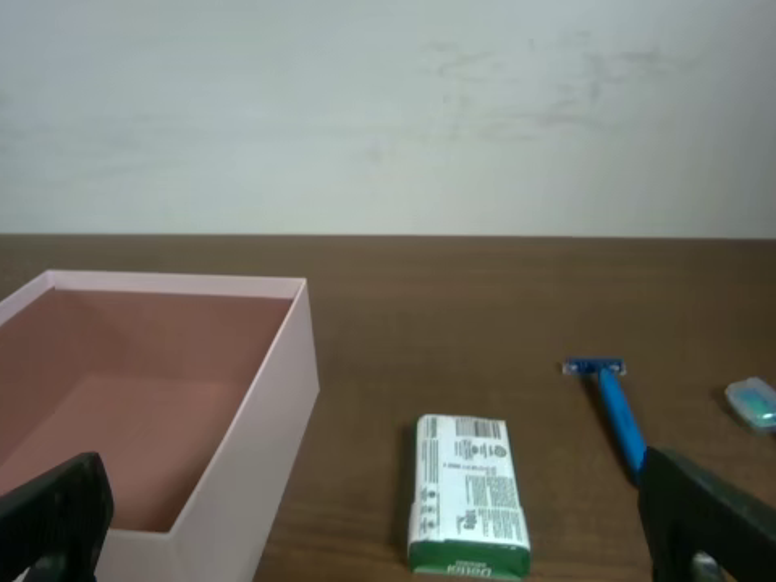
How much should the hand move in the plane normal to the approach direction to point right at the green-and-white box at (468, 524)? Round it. Go 5 centimeters right and 13 centimeters down.
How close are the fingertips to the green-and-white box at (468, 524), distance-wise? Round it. Around 18 centimeters to the green-and-white box.
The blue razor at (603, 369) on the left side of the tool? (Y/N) N
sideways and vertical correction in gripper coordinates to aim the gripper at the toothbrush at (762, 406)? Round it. It's 25 centimeters right and 13 centimeters down.
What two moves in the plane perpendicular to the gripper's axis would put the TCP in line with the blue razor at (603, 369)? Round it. Move 17 centimeters right and 14 centimeters down.
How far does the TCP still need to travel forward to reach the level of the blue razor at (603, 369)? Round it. Roughly 25 centimeters ahead of the tips.
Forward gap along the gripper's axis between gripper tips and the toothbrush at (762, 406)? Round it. 20 centimeters or so.
